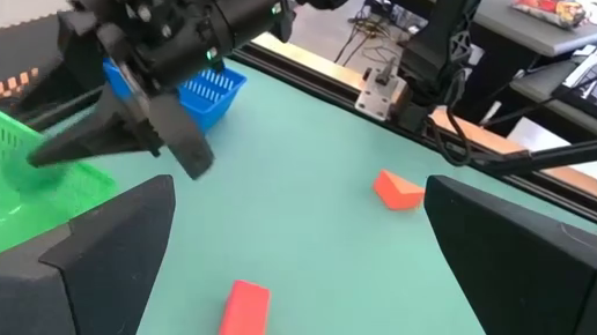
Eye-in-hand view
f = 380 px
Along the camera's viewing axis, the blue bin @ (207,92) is 52.0 centimetres out.
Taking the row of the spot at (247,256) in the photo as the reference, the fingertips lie above it.
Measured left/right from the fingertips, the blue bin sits 8.9 centimetres to the left.
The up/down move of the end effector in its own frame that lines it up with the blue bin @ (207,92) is 7.3 centimetres down.
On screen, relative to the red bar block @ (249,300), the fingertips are higher.
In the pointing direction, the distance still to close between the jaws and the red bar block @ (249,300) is 13.0 centimetres.
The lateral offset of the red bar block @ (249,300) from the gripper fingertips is 2.2 centimetres to the left.
